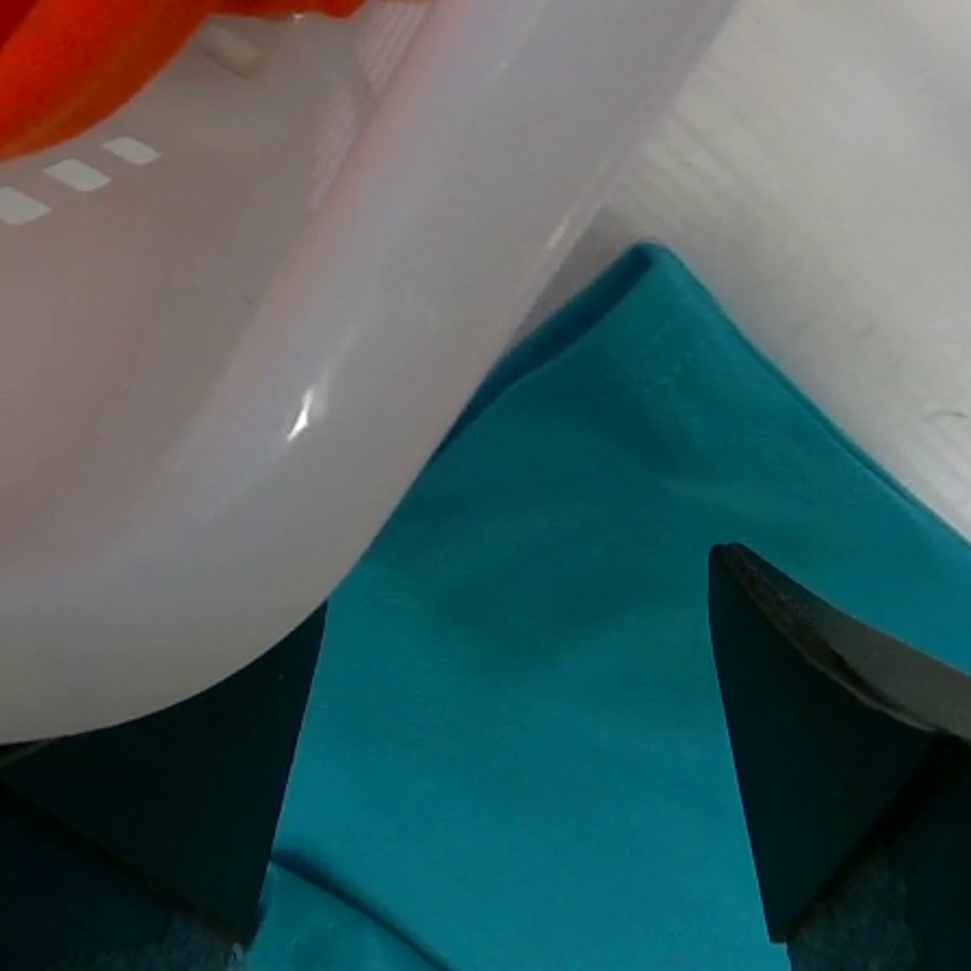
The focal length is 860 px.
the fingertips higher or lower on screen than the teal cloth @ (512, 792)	higher
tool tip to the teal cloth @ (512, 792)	7.3 centimetres
